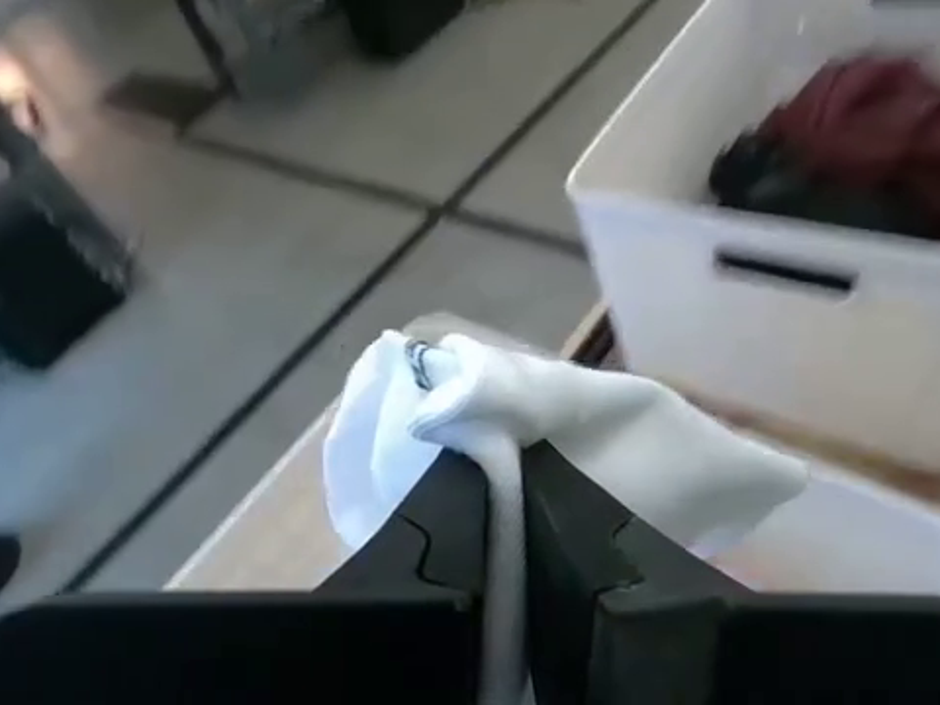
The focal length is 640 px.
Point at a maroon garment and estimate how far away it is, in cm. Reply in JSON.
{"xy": [880, 128], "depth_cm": 48.7}
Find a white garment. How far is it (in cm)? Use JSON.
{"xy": [698, 478], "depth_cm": 11.8}
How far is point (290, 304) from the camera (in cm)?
225.9
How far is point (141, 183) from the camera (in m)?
3.305
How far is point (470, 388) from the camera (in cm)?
9.4
